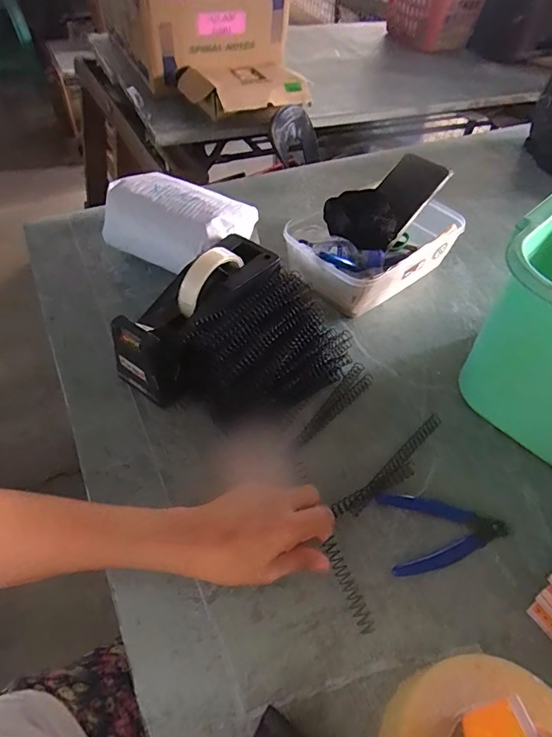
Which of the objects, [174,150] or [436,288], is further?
[174,150]

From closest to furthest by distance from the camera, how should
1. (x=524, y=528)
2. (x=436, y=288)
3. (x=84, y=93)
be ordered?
(x=524, y=528) < (x=436, y=288) < (x=84, y=93)

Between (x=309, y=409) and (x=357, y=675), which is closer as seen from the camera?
(x=357, y=675)

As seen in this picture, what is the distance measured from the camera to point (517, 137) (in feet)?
3.293

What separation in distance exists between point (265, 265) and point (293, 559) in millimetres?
315

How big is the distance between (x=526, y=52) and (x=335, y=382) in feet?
7.819

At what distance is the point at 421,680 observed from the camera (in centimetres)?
29.1

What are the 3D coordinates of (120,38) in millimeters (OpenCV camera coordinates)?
(-545, -1152, 1527)

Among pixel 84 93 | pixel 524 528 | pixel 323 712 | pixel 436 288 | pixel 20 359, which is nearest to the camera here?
pixel 323 712

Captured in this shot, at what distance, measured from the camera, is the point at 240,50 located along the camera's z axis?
4.579ft

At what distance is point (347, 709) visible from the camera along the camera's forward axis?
1.031 feet

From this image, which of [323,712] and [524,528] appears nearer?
[323,712]

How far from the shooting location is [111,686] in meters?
0.435

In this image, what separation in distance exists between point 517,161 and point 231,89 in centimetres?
78.6

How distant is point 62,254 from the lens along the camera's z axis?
0.677 meters

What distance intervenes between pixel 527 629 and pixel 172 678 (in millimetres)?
284

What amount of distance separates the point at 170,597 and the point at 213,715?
8.5 cm

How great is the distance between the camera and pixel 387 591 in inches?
14.34

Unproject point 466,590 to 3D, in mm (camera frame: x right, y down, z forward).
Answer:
(161, 187, 370)

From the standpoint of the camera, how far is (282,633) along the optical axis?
1.127 ft

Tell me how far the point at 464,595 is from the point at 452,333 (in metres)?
0.319

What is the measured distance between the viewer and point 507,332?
1.408 feet

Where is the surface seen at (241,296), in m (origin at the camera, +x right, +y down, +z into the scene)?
(-0.037, -0.078, 0.470)
